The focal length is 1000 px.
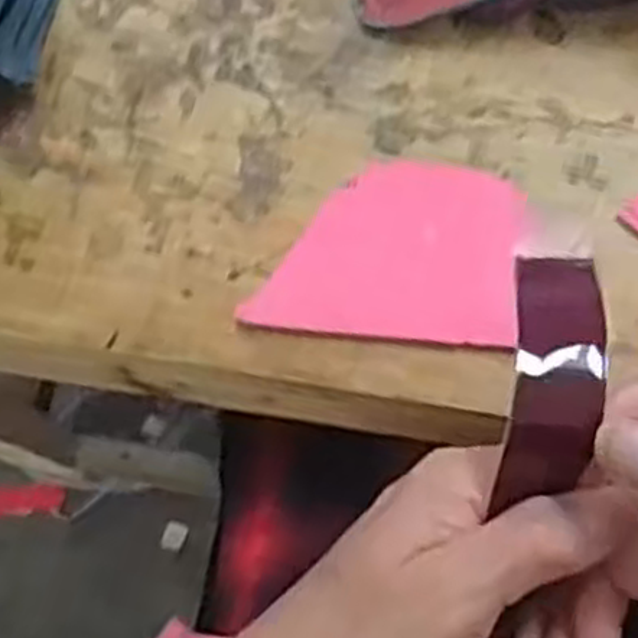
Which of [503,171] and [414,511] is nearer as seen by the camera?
[414,511]

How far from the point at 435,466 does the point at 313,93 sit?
25.2cm

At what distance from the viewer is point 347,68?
494mm

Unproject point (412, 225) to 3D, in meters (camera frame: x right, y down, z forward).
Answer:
(0.043, -0.043, 0.456)

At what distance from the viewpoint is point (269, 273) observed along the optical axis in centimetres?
47.0

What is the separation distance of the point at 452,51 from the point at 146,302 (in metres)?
0.193

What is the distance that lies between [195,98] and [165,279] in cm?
9.7

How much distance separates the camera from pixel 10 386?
0.969 meters

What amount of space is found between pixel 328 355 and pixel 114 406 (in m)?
0.768

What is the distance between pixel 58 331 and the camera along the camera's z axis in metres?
0.474

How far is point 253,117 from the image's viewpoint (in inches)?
19.37

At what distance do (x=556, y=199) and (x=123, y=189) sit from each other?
20.8cm

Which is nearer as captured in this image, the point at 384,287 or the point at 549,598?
the point at 549,598

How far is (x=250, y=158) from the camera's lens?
48.7 cm

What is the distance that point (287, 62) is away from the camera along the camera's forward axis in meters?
0.499

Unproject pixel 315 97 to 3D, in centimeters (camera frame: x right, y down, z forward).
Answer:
(-0.2, -11.1, 49.1)

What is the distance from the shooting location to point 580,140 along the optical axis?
46.5cm

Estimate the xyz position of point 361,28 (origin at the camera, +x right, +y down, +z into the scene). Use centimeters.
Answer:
(2.2, -15.0, 49.8)

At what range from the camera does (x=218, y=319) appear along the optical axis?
464mm

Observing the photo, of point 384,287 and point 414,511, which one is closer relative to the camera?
point 414,511

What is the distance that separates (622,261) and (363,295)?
0.118 meters
